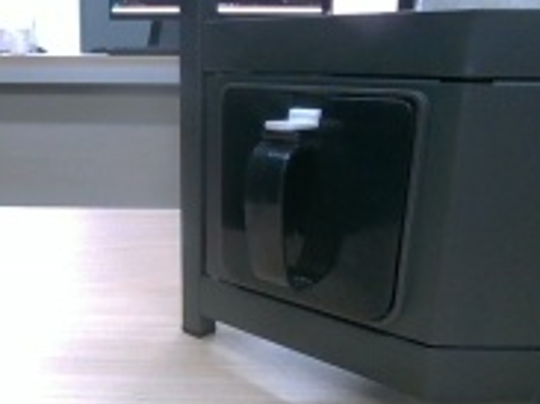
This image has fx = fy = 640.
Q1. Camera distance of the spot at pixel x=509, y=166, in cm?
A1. 18.7 centimeters.

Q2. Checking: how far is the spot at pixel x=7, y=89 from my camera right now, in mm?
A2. 1535 millimeters.

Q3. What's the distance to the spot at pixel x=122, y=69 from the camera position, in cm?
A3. 156.0 centimeters.

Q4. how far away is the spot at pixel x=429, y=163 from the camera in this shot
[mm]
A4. 184 millimeters.

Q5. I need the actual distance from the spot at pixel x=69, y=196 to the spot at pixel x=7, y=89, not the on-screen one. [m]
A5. 0.306 meters.

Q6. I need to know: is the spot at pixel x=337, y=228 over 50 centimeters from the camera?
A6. No.

